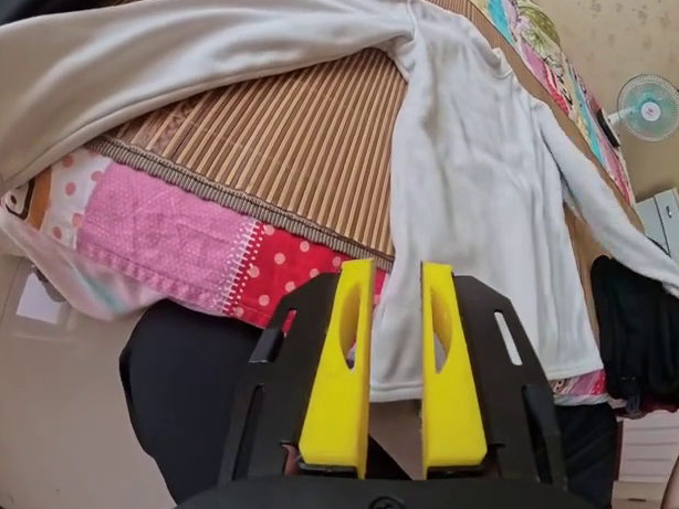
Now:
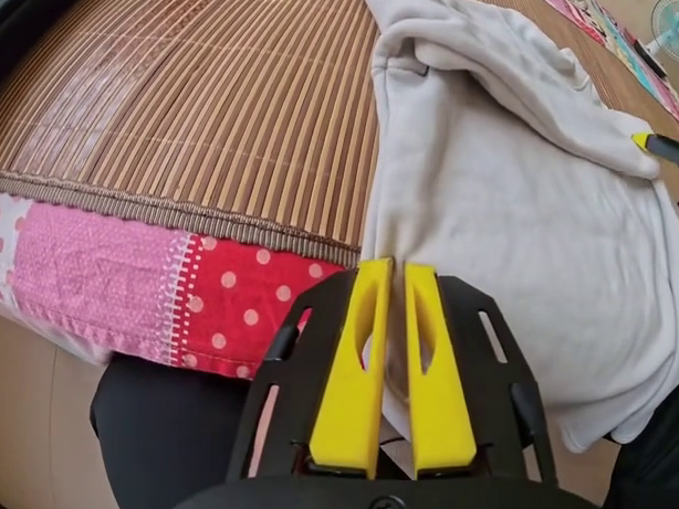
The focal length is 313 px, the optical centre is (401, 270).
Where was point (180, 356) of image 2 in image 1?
[232, 307]
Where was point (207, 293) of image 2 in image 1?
[263, 265]
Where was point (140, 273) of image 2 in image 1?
[214, 242]
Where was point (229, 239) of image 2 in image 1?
[284, 229]
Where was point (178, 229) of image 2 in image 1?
[247, 215]
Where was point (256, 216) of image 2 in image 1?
[303, 216]
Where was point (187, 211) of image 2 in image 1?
[255, 203]
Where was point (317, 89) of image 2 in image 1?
[349, 132]
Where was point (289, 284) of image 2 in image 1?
[319, 268]
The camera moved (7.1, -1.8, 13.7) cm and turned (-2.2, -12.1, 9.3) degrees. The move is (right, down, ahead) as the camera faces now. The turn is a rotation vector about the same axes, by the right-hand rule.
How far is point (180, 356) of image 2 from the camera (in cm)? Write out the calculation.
Match in image 1: (232, 307)
Lens distortion: too large to triangulate
Estimated depth ~ 21.3 cm
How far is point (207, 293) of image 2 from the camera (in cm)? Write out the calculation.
Match in image 1: (263, 265)
Lens distortion: too large to triangulate
Estimated depth ~ 21.8 cm
